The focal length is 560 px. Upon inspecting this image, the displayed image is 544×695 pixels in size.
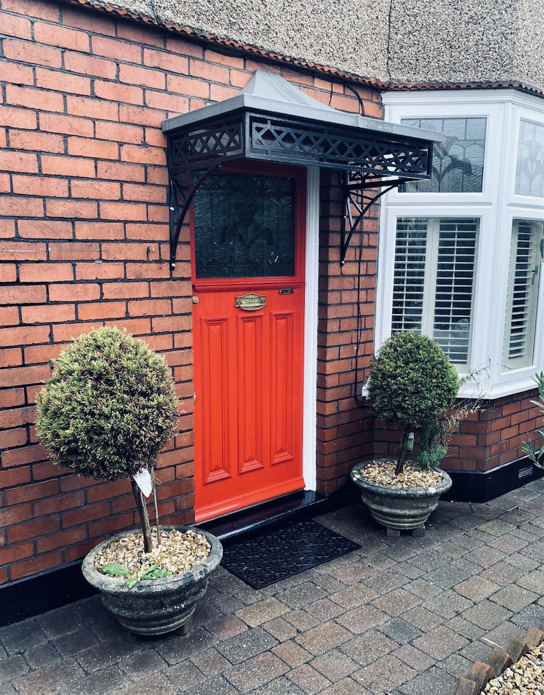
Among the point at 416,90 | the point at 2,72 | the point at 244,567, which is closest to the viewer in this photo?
the point at 2,72

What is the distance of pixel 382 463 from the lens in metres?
4.38

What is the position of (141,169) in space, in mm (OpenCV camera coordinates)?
(-743, -1009, 3197)

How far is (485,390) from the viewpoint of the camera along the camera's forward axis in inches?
181

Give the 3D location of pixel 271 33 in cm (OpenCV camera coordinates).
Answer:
(0, -200, 358)

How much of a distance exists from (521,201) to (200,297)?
2766mm

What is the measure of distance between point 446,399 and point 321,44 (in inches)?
102

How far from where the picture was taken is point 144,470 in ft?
9.20

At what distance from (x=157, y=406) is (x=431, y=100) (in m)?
3.25

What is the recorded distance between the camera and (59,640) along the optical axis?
2.90m

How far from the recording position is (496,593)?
338cm

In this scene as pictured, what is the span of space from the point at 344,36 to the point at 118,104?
184 centimetres

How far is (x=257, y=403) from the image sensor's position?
4160mm

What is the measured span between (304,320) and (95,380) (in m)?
2.05

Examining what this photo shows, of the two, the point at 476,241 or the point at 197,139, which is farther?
the point at 476,241

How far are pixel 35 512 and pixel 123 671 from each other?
0.93 meters

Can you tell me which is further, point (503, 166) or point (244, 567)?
point (503, 166)

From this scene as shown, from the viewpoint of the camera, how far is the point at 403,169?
3.55 metres

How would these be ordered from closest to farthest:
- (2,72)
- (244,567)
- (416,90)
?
(2,72) → (244,567) → (416,90)

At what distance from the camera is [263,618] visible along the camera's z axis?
10.2 ft

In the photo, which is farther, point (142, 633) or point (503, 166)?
point (503, 166)

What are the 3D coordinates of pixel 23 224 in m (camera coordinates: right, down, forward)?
(-1.24, -0.62, 2.82)

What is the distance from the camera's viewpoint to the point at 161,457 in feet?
11.4
